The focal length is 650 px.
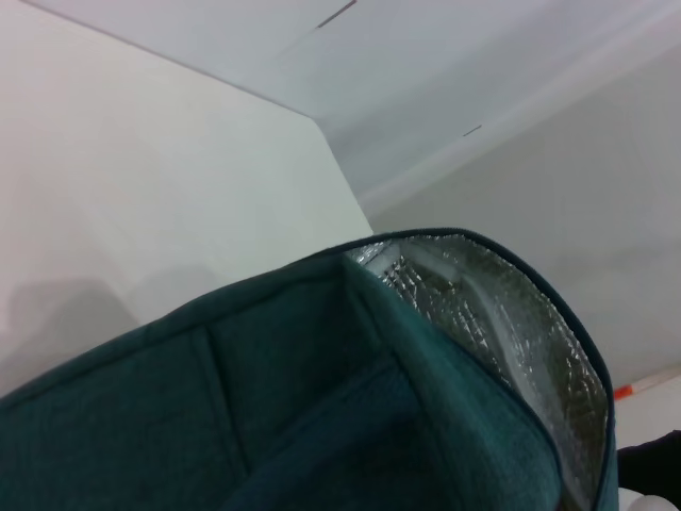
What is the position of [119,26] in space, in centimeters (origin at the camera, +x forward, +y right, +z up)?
(47.4, -15.5, 16.9)

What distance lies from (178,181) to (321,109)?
37.3cm

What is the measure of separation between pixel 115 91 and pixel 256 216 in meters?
0.158

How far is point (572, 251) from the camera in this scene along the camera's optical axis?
142.2 cm

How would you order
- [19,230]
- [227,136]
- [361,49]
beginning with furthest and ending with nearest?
1. [361,49]
2. [227,136]
3. [19,230]

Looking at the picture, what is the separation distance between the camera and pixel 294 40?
0.612 metres

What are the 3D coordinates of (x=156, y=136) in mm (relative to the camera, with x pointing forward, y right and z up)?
(478, -130, 90)

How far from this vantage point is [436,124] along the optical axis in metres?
1.085

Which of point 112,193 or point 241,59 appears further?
point 241,59

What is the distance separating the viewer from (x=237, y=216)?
0.531m

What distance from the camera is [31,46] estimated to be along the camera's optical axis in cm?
39.7

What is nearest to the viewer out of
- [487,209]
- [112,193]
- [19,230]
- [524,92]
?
[19,230]

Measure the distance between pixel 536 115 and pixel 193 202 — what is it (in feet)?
3.329

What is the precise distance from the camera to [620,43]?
3.583 feet

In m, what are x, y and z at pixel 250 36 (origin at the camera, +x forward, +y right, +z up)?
(0.569, -0.073, 0.194)

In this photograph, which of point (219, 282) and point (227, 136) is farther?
point (227, 136)

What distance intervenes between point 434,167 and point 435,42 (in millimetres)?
607

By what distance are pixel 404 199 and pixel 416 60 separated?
71.1cm

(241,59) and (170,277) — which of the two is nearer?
(170,277)

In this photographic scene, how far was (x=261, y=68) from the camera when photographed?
2.084 feet

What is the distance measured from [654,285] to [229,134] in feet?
3.741

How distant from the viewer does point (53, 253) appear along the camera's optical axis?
33.5 centimetres

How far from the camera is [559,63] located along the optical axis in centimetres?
105.6
